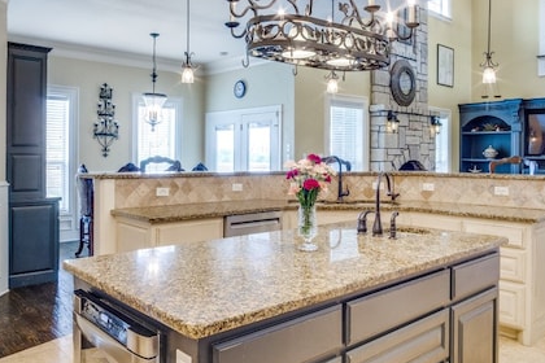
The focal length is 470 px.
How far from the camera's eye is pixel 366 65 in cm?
261

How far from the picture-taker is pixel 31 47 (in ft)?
15.1

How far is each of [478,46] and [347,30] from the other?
9.40 meters

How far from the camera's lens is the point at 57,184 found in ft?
23.1

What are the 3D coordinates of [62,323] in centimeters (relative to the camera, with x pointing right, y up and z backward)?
(-162, -109, -371)

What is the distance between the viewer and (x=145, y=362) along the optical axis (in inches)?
54.8

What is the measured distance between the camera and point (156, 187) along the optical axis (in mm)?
4033

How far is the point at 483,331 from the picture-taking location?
7.75 ft

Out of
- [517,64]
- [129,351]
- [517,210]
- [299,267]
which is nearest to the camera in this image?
[129,351]

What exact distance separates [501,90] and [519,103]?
899mm

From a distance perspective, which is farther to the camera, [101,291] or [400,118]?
[400,118]

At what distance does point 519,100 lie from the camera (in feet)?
30.0

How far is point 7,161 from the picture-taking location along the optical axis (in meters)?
4.56

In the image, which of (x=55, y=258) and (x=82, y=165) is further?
(x=82, y=165)

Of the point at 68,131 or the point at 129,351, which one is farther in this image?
the point at 68,131

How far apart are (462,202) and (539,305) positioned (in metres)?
1.05

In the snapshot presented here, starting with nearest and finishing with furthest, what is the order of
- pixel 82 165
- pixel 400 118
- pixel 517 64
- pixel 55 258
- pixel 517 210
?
pixel 517 210
pixel 55 258
pixel 82 165
pixel 400 118
pixel 517 64

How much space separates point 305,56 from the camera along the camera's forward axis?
2470 millimetres

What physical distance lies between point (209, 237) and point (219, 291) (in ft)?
7.10

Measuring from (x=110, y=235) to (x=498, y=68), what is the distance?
9190 mm

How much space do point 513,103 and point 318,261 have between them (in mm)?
8768

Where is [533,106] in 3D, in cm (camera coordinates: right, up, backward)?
(518, 149, -919)

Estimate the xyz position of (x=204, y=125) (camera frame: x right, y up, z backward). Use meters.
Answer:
(-1.26, 1.05, -8.62)
